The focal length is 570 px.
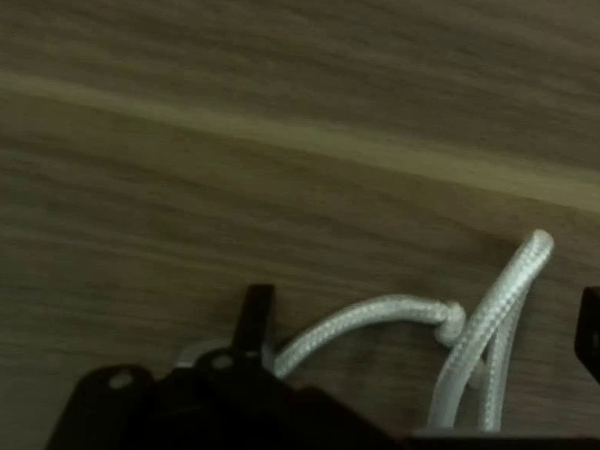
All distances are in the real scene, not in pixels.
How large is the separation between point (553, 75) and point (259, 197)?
8.5 cm

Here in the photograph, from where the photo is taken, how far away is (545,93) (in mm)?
150

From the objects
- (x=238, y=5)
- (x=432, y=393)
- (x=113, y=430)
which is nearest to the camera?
(x=113, y=430)

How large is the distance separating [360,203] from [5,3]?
9.5cm

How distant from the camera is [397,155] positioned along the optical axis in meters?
0.15

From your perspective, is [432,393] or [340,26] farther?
[432,393]

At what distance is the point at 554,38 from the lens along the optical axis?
0.14 m

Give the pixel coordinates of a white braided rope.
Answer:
(489, 316)

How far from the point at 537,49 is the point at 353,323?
9.0 cm

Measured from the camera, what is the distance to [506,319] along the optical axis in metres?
0.17

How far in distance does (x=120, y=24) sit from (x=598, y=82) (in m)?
0.12

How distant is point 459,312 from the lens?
0.17 metres

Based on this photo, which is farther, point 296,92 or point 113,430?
point 296,92

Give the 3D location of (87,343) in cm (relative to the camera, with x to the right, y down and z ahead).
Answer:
(-5.8, 3.3, 15.8)

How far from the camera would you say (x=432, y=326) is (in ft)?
0.56

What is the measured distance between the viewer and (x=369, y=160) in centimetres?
15.0

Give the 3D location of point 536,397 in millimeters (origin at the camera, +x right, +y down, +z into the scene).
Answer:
(80, 59, 189)

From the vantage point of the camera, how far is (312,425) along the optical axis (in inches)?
3.48
